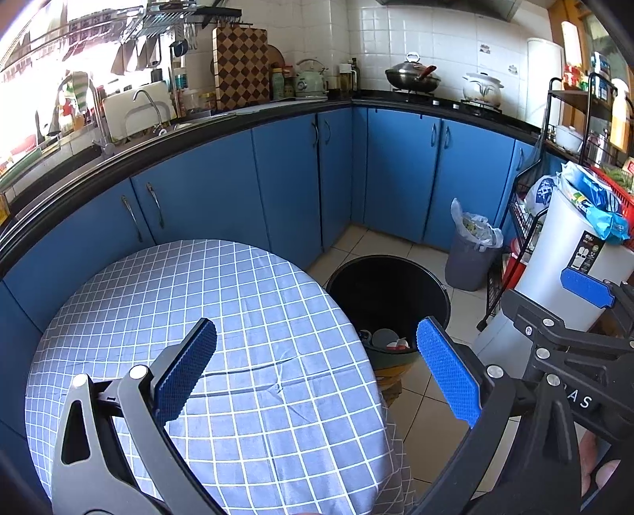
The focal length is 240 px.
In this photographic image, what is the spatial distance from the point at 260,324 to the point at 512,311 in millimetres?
259

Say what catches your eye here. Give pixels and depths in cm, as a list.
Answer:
- checked tablecloth [246,301]: 30.9 cm

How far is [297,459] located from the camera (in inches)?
6.27

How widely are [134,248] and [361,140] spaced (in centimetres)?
115.2

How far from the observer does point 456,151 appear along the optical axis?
37.29 inches

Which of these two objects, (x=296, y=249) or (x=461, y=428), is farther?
(x=296, y=249)

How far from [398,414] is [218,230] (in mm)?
821

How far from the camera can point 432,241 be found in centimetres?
129.9

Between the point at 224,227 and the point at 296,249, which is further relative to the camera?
the point at 296,249

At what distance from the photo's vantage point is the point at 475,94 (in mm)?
869

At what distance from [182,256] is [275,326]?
23.3 cm

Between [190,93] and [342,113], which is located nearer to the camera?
[190,93]

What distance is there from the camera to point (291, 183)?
2.911ft

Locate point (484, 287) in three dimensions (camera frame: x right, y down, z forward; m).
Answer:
(0.900, 0.177, 1.074)

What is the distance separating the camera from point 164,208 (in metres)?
0.484

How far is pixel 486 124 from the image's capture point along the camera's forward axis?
2.611 feet

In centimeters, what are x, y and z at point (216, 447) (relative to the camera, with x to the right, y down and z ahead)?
(-9.4, 18.2, 16.3)

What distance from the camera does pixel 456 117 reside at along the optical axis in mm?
856
